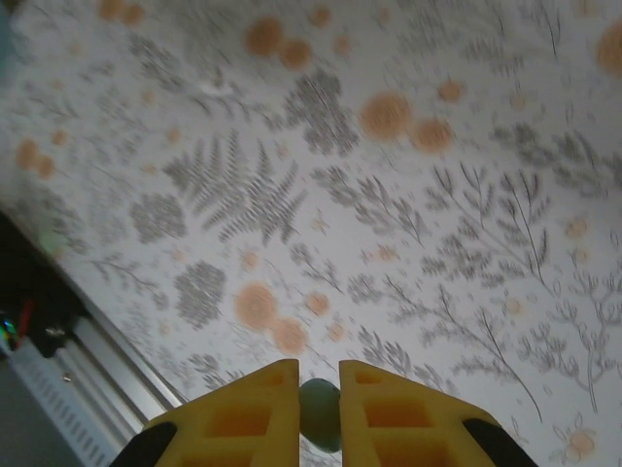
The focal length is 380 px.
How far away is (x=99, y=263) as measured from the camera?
40.1 centimetres

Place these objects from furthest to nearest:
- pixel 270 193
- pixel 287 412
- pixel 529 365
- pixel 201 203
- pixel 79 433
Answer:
pixel 79 433
pixel 201 203
pixel 270 193
pixel 529 365
pixel 287 412

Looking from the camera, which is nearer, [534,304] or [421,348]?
[534,304]

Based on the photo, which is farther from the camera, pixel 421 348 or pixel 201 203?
pixel 201 203

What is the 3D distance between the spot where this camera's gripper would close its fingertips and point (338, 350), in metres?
0.220

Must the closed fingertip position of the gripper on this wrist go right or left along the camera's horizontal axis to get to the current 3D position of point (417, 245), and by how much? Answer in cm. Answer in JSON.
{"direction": "right", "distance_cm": 7.8}

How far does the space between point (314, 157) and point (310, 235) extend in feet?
0.224

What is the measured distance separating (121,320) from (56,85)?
0.979 feet

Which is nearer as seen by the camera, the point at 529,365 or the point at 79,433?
the point at 529,365

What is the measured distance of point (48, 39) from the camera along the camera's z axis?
1.527 feet

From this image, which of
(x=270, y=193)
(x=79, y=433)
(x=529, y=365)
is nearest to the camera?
(x=529, y=365)

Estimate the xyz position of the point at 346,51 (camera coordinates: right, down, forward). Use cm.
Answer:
(2.8, -15.8, 32.8)

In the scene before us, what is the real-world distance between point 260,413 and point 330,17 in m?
0.348

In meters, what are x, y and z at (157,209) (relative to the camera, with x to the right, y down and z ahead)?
(-0.157, -0.024, 0.380)

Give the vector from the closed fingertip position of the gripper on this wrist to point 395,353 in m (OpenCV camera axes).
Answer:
(0.061, 0.056, 0.196)

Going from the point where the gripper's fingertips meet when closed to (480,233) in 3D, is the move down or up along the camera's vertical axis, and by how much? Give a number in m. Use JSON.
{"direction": "up", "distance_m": 0.036}

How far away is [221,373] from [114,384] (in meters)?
0.127

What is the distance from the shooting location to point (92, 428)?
15.05 inches

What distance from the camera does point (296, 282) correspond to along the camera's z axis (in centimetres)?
32.2

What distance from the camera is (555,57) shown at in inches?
10.68

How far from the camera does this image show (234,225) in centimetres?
34.8

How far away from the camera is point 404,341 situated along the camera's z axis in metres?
0.288

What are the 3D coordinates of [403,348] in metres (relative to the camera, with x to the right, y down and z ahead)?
(0.068, 0.088, 0.288)

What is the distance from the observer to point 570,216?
0.259m

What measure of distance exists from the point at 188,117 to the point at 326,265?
207 millimetres

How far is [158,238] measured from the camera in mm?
377
